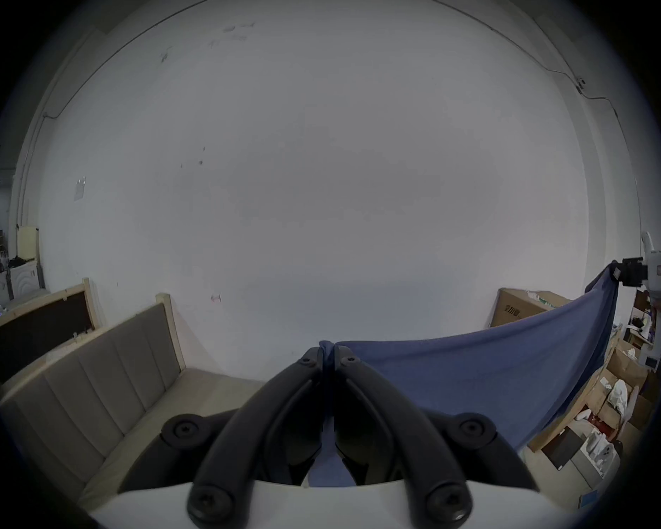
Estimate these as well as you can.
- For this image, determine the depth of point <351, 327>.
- Approx. 74.8 cm
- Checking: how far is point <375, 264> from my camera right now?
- Approx. 71.1 cm
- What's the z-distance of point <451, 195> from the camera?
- Approx. 67.2 cm
